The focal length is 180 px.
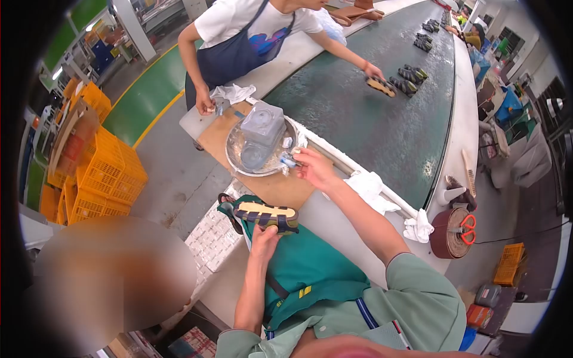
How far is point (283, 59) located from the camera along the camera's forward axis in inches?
29.66

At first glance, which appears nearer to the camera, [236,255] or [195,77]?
[195,77]

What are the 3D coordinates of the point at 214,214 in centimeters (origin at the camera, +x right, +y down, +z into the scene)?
(-49.1, 22.0, 97.3)

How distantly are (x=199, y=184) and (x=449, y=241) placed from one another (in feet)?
5.37

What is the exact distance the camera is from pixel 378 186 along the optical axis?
564 mm

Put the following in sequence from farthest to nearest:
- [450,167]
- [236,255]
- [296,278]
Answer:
[236,255], [450,167], [296,278]

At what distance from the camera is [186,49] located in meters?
0.39

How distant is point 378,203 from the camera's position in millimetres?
567

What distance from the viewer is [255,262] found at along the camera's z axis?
1.315 feet

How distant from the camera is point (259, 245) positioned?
403 millimetres

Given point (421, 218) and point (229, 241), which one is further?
point (229, 241)

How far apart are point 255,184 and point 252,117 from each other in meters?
0.21

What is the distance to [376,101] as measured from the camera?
2.523 ft

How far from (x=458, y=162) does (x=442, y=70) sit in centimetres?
85.6

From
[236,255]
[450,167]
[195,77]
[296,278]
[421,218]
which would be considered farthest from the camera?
[236,255]

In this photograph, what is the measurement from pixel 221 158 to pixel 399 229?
2.181 feet

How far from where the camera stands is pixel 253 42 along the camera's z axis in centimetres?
44.2

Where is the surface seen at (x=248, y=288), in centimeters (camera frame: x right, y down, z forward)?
(-12.4, 27.7, 37.9)

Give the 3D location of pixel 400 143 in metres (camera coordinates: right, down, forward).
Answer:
(0.447, -0.146, 0.711)

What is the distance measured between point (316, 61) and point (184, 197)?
141.1cm

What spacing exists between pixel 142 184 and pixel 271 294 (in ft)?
5.34

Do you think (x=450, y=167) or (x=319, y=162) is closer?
(x=319, y=162)

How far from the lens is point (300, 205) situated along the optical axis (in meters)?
0.59
